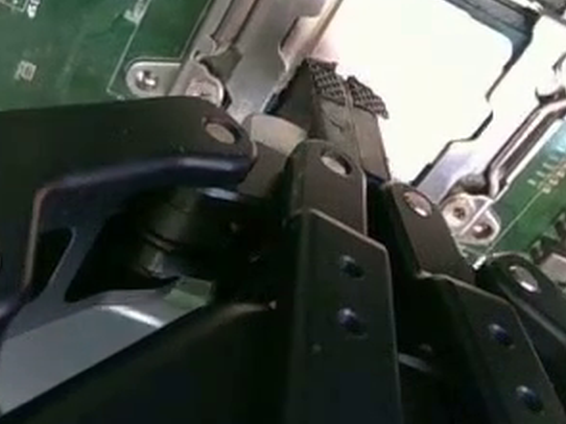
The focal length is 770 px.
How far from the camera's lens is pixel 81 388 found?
70 millimetres

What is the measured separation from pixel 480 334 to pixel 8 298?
0.177ft

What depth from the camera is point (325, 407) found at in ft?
0.231

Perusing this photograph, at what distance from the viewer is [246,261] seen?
0.110 m

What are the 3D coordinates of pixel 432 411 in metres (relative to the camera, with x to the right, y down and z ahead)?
(0.017, 0.022, 0.088)

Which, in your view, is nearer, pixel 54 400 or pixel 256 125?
pixel 54 400

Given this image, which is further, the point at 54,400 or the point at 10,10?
the point at 10,10

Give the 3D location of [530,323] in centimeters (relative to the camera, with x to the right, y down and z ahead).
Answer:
(3.5, 1.6, 11.1)

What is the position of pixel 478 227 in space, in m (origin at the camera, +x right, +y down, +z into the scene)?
(0.051, 0.004, 0.201)

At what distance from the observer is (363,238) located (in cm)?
10.0

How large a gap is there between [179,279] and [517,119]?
0.099 metres

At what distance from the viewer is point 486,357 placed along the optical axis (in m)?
0.088

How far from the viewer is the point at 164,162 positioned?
0.100 m

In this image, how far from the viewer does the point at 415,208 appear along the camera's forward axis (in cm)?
12.7

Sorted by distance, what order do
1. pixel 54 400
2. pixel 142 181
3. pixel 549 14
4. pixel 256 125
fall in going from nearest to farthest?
pixel 54 400, pixel 142 181, pixel 256 125, pixel 549 14

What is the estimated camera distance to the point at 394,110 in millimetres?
169

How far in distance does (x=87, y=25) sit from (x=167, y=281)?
3.20 inches

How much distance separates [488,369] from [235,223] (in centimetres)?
4.4

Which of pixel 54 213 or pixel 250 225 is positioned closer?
pixel 54 213

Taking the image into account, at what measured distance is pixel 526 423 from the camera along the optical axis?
0.081 metres

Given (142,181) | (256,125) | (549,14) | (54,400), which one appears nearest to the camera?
(54,400)

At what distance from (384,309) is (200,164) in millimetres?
32
